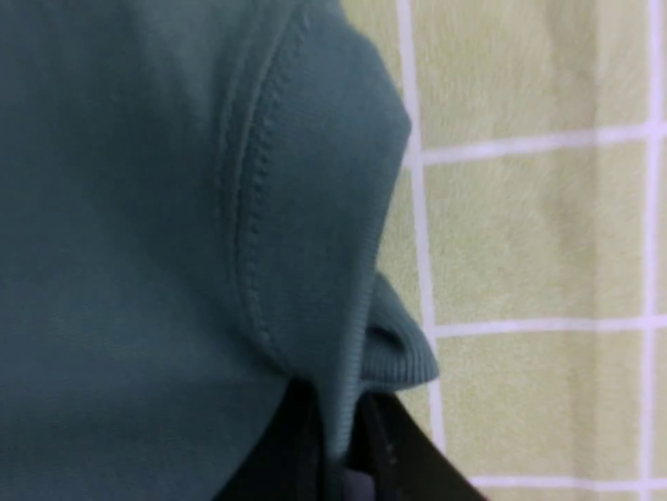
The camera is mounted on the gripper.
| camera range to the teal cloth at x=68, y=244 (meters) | 0.15 |
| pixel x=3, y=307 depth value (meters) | 0.15 |
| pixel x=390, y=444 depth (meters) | 0.09 |
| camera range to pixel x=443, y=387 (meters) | 0.15 |
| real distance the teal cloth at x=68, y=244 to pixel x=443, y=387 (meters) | 0.09 |
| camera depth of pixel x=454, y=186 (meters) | 0.14 |
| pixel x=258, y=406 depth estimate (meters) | 0.15 |
